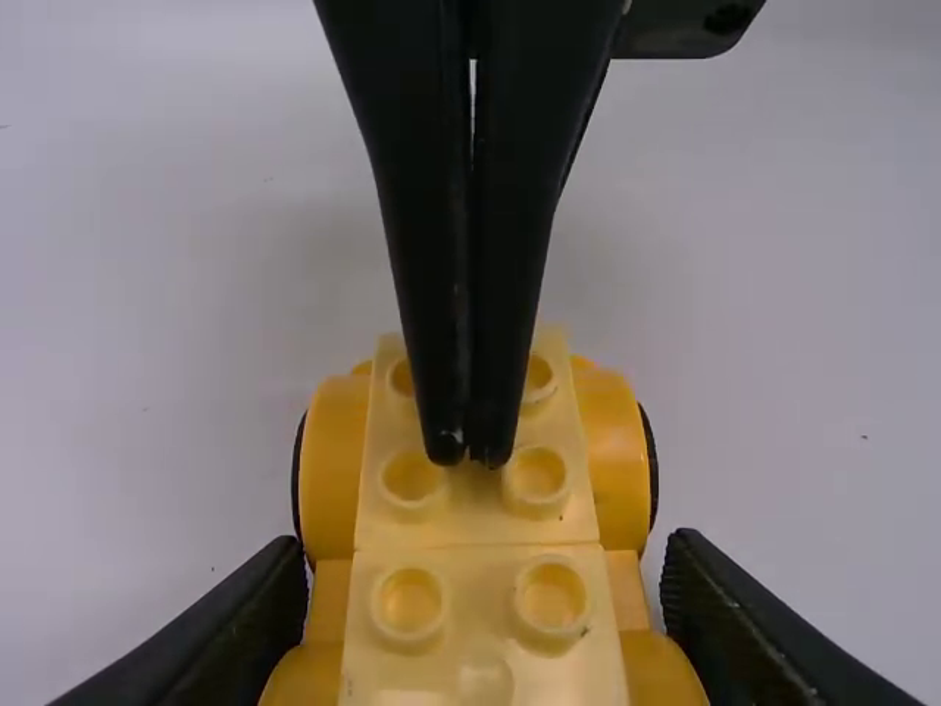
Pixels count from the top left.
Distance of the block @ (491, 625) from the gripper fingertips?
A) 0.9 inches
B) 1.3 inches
B) 1.3 inches
